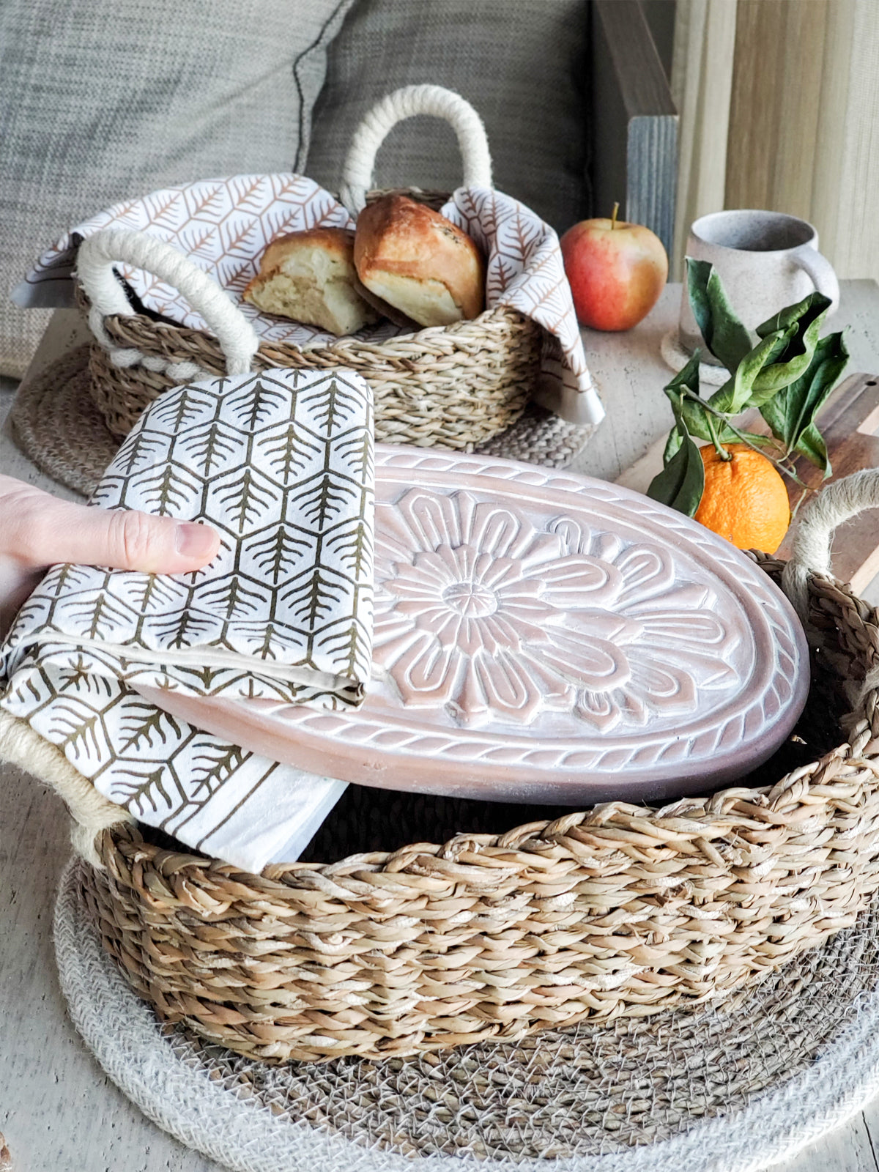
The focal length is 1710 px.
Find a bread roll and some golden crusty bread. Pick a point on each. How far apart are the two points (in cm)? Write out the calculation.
Bread roll: pixel (312, 280), depth ~ 108.3 cm
Golden crusty bread: pixel (419, 261), depth ~ 105.9 cm
Offset across the image ~ 6.8 cm
Depth offset = 108.3 - 105.9 = 2.4 cm
Distance = sqrt(offset across the image**2 + depth offset**2) = sqrt(6.8**2 + 2.4**2) = 7.2 cm
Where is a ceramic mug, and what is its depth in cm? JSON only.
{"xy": [757, 266], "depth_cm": 109.2}
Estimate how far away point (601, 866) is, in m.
0.691
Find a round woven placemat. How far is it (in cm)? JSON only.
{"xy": [89, 439], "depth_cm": 109.2}
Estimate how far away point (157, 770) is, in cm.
69.9
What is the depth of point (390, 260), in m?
1.056
